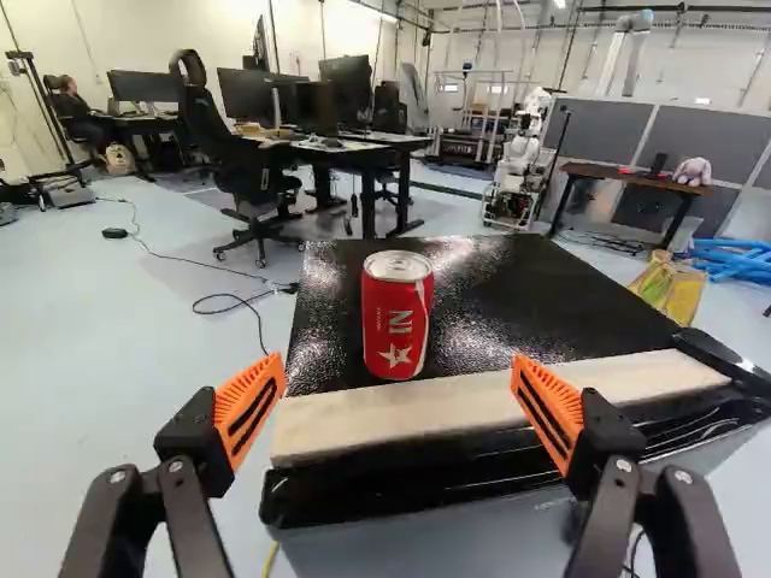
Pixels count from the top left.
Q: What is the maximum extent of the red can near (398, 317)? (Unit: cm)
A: 11.2
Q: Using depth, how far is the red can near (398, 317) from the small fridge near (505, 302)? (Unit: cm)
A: 21.5
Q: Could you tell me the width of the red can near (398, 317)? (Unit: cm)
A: 5.4
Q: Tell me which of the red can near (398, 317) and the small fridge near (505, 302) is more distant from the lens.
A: small fridge
